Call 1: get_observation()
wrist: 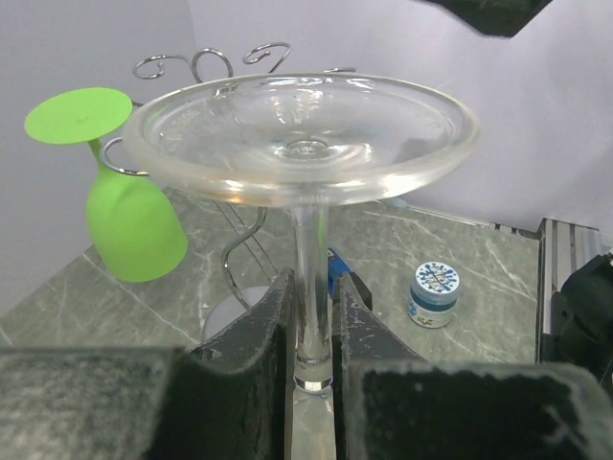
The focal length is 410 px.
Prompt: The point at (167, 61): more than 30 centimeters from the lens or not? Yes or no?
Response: yes

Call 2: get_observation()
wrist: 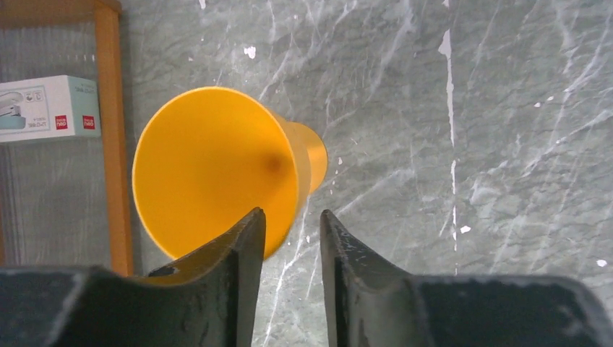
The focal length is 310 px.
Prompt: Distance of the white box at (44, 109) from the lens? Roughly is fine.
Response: Seen from the camera, the white box at (44, 109) lies at a depth of 29 centimeters.

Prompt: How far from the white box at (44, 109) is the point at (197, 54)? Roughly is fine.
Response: The estimated distance from the white box at (44, 109) to the point at (197, 54) is 15 centimeters.

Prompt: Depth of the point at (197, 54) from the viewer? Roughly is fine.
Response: The distance from the camera to the point at (197, 54) is 31 centimeters.

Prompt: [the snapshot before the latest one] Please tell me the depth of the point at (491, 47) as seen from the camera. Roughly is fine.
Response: The distance from the camera to the point at (491, 47) is 60 centimeters.

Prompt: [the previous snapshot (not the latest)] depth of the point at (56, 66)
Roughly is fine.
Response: The z-distance from the camera to the point at (56, 66) is 59 centimeters.

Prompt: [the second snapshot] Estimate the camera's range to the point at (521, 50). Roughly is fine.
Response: The distance between the lens and the point at (521, 50) is 26 centimeters.

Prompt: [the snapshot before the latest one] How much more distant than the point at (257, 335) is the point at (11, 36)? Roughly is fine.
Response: Relative to the point at (257, 335), the point at (11, 36) is further back by 45 centimeters.

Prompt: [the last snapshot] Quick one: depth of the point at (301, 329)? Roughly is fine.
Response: Looking through the camera, the point at (301, 329) is about 32 centimeters away.

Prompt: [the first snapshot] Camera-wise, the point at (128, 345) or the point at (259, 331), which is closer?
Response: Of the point at (128, 345) and the point at (259, 331), the shallower in depth is the point at (259, 331).

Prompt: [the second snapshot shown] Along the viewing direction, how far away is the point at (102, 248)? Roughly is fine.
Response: From where the picture was taken, the point at (102, 248) is about 33 centimeters away.

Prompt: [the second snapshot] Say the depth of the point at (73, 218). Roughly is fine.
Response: The distance between the lens and the point at (73, 218) is 34 centimeters.

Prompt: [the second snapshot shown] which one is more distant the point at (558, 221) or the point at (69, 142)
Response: Of the two, the point at (558, 221) and the point at (69, 142), the farther is the point at (69, 142).

